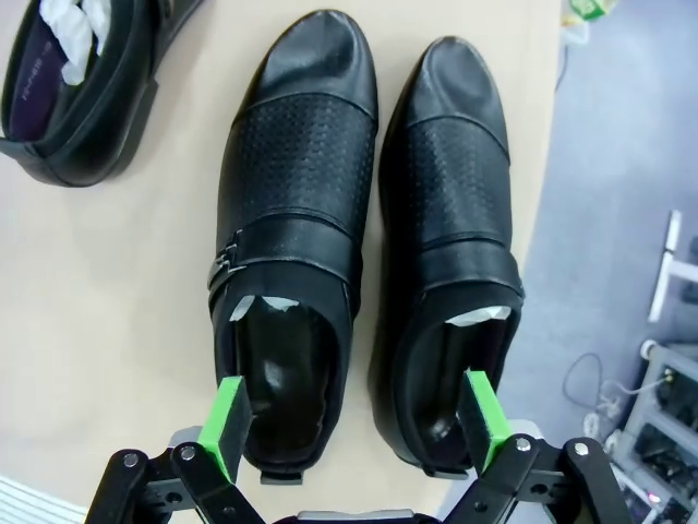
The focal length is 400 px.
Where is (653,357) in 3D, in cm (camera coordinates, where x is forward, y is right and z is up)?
(151.5, 151.5, -42.9)

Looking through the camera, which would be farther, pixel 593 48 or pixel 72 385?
pixel 593 48

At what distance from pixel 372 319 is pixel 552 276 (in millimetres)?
1282

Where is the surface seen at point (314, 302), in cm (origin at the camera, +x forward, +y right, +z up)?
(16.5, -1.4, -1.3)

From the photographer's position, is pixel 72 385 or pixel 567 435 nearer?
pixel 72 385

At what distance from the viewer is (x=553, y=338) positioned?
139.0cm

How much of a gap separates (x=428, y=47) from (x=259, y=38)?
11.0 centimetres

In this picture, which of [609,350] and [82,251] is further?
[609,350]

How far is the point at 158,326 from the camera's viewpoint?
0.840 feet

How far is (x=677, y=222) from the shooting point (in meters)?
1.415

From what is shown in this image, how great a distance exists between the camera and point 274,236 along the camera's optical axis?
17.1 centimetres

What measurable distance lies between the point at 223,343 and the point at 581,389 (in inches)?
70.18

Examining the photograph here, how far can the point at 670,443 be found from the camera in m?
1.388

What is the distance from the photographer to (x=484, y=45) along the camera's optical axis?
247mm

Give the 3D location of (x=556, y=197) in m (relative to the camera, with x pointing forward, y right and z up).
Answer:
(1.268, 0.745, 0.266)

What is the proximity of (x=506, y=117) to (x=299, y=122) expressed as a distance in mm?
160

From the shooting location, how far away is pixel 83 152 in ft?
0.533

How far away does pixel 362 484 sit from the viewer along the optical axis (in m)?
0.312

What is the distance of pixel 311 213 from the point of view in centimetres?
17.8

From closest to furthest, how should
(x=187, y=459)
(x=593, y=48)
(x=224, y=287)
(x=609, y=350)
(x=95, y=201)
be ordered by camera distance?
(x=187, y=459) < (x=224, y=287) < (x=95, y=201) < (x=593, y=48) < (x=609, y=350)

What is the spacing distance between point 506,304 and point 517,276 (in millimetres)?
23

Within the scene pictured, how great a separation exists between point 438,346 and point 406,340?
7.1 cm

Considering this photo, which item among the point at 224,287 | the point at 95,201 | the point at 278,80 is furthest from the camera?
the point at 95,201
